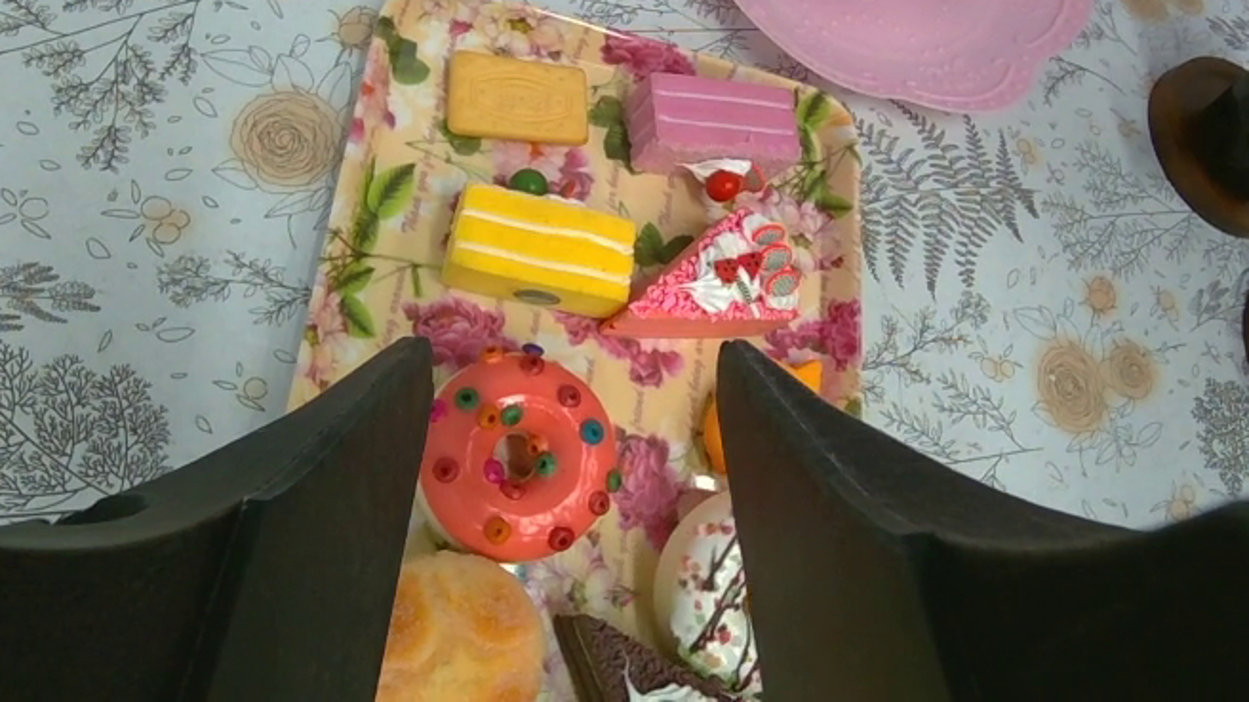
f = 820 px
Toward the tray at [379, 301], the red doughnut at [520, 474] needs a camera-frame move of 5.3 centimeters to the left, 5.3 centimeters up and 3.2 centimeters forward.
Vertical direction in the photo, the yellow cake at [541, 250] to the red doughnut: down.
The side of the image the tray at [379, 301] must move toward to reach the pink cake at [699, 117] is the right.
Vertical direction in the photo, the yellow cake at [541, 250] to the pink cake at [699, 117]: up.
